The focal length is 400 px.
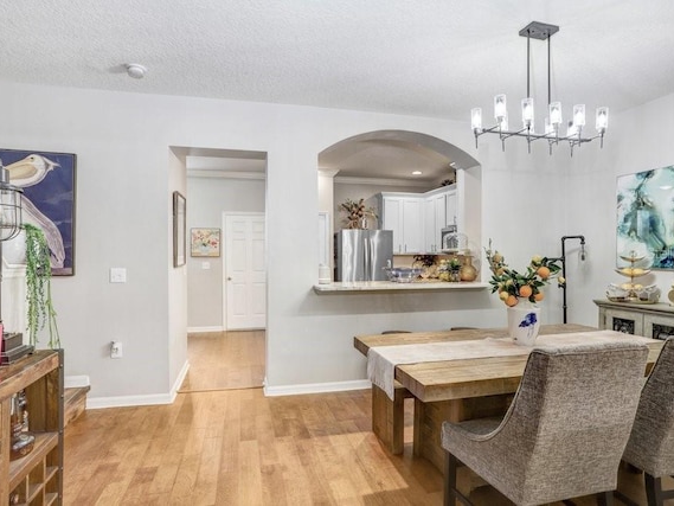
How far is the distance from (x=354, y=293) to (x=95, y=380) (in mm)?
2285

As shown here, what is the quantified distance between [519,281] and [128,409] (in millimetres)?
3071

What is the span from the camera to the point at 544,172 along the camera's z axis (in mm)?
4215

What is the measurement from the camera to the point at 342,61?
8.98ft

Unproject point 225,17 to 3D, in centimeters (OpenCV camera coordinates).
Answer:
(-62, -132, 223)

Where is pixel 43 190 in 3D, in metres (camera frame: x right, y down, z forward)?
(-2.29, -0.49, 3.10)

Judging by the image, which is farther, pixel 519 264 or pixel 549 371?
pixel 519 264

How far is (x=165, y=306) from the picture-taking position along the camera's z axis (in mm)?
3346

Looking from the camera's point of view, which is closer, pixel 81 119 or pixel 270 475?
pixel 270 475

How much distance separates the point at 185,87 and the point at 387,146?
2534mm

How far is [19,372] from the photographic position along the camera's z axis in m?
1.38

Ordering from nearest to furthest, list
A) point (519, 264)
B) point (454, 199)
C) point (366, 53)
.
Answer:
point (366, 53) < point (519, 264) < point (454, 199)

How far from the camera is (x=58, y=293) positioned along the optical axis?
10.3 ft

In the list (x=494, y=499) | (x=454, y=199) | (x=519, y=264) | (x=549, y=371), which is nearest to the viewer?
(x=549, y=371)

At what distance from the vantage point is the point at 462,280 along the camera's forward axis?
4053mm

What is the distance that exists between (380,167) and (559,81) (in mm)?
3371

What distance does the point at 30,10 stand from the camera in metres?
2.15

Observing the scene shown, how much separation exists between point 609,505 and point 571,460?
1.18ft

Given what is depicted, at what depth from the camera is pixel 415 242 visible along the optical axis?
6775 mm

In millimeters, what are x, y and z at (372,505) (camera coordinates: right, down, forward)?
(178, 1261, 1984)

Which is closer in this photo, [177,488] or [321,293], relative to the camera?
[177,488]

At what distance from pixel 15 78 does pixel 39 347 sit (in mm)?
2066

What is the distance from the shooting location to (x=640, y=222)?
3529 mm
